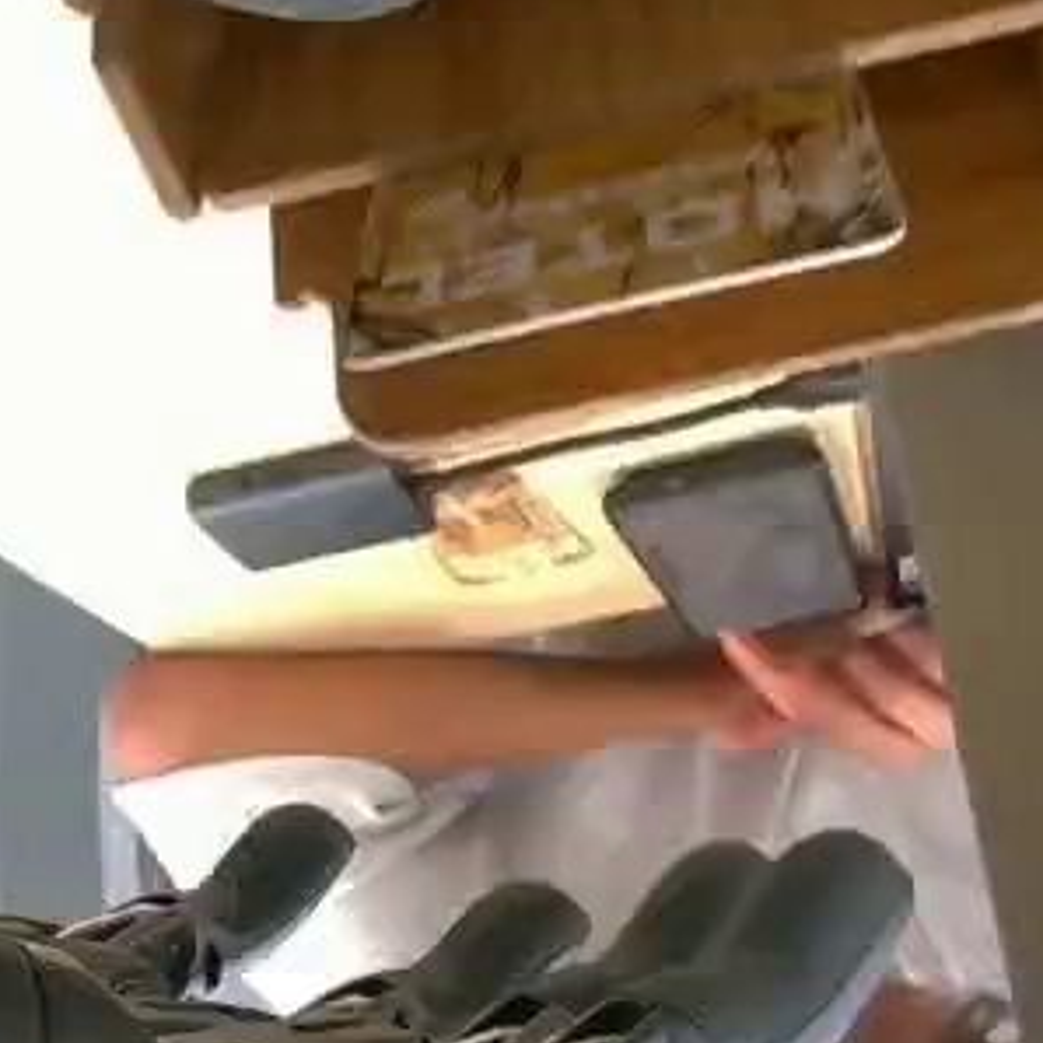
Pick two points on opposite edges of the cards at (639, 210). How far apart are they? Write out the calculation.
Actual span ≈ 5.3 cm
Endpoints: (354, 274), (887, 156)
Apparent span = √((887 - 354)² + (274 - 156)²) = 546 px
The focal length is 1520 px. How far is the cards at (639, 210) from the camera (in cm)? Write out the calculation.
Distance from the camera = focal length × actual span / apparent span = 1520 × 5.3 / 546 = 14.8 cm
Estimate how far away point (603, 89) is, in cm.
16.0
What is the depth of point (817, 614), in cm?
60.6
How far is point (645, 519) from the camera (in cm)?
50.9
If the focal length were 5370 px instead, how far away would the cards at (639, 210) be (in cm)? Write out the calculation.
Distance from the camera = focal length × actual span / apparent span = 5370 × 5.3 / 546 = 52.1 cm
